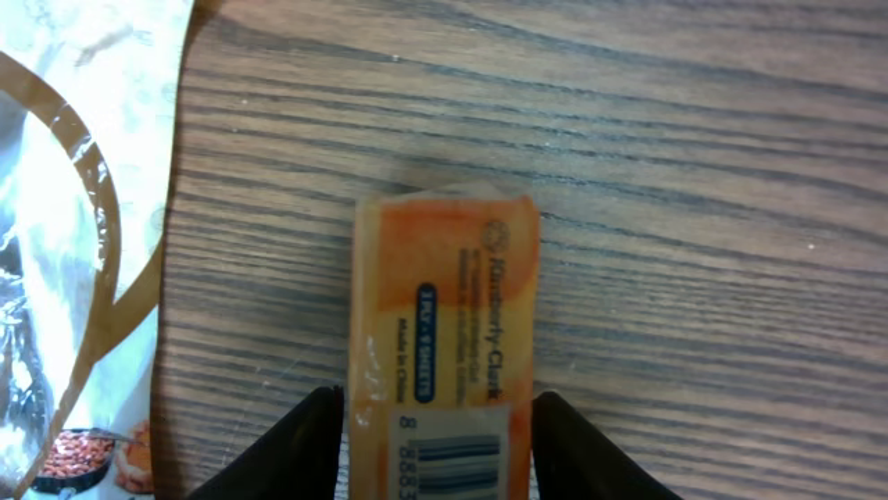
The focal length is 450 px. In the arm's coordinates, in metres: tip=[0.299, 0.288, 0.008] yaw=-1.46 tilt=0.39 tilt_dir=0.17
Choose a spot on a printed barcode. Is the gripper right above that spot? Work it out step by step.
Printed barcode: pixel (459, 464)
Going straight down, the gripper lands at: (439, 413)
Offset right in the image ≈ 0.005 m
Offset up in the image ≈ -0.001 m
Image right, in the arm's axes = (cos(yaw), sin(yaw)) = (cos(-1.46), sin(-1.46)) = (0.111, -0.994)
Image up, in the arm's axes = (-sin(yaw), cos(yaw)) = (0.994, 0.111)
Move = offset right · image right + offset up · image up = 0.005 · (0.111, -0.994) + (-0.001) · (0.994, 0.111) = (0.000, -0.005) m
Target = tip + move = (0.299, 0.288) + (0.000, -0.005) = (0.299, 0.283) m
Distance to move = √(0.000² + (-0.005)²) = 0.005 m
Lined up (within 0.02 m)? 0.005 < 0.02, so yes
